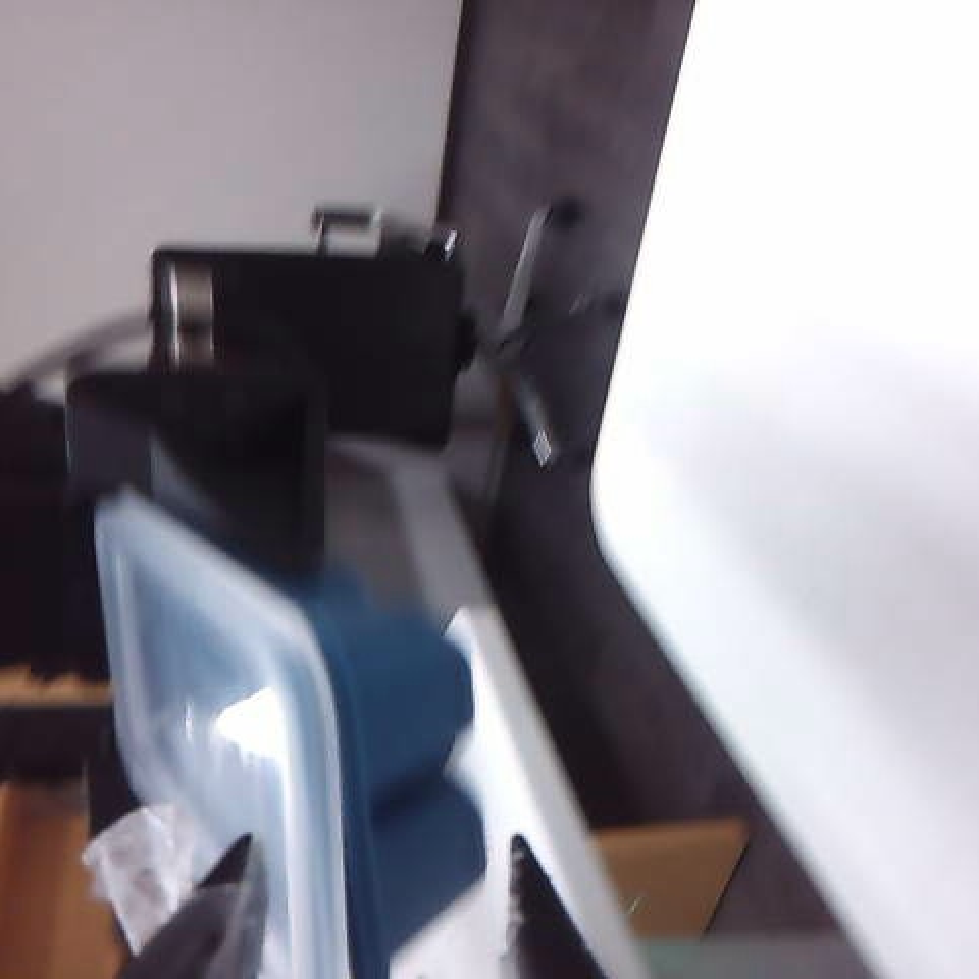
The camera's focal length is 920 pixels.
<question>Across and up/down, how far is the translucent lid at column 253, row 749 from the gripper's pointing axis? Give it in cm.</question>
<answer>left 2.6 centimeters, then down 3.1 centimeters</answer>
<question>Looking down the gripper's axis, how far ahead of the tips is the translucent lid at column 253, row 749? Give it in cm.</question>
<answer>around 4.1 centimeters</answer>
